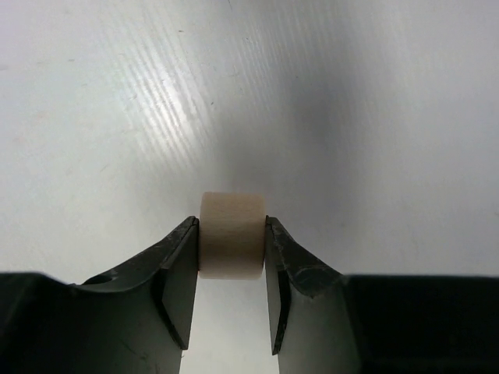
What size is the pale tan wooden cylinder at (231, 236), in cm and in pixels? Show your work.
Actual size ≈ 3.8 cm
Opposite edges: (230, 278), (233, 193)
Apparent size = √((233 − 230)² + (278 − 193)²) = 85 px
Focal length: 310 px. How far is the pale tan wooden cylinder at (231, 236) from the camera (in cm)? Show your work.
Distance from the camera = focal length × actual size ÷ apparent size = 310 × 3.8 ÷ 85 = 13.9 cm
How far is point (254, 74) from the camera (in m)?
0.174
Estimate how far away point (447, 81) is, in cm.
17.8
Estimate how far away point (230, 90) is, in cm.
17.6
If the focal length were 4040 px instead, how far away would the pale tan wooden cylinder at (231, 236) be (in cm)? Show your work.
Distance from the camera = focal length × actual size ÷ apparent size = 4040 × 3.8 ÷ 85 = 180.6 cm
